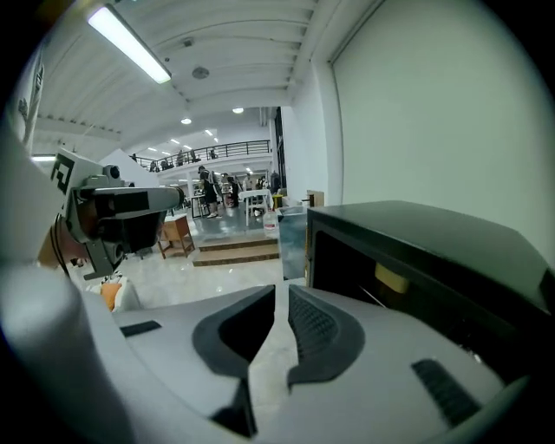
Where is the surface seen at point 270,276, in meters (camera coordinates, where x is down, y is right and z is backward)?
(0.723, -0.129, -1.649)

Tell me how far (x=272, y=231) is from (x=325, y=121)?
72.39 inches

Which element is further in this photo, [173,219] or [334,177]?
[173,219]

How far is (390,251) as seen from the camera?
0.106 m

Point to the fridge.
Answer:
(417, 260)

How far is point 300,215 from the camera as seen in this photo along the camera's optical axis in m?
1.337

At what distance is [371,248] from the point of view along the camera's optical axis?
0.129m

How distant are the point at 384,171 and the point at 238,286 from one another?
1872mm

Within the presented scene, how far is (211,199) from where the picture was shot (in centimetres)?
401.9

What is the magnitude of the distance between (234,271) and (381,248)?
1.957 meters

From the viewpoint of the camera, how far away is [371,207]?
9.47 inches

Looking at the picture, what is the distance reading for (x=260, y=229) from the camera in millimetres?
2662

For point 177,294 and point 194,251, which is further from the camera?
point 194,251

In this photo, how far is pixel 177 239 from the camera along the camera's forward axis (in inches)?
81.84

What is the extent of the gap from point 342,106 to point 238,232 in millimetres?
2623

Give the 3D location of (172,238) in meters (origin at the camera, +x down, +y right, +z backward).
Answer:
(0.331, -2.062, -2.056)

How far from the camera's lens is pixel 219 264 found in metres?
1.955

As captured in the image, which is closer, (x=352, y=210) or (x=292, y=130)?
(x=352, y=210)
